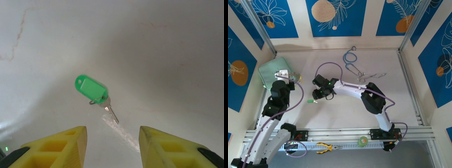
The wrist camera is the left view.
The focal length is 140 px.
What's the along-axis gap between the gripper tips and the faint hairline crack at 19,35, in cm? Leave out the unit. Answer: 15.7
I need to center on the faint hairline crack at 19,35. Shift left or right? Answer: left
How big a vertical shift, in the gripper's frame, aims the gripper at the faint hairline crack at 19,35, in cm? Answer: up 4.4
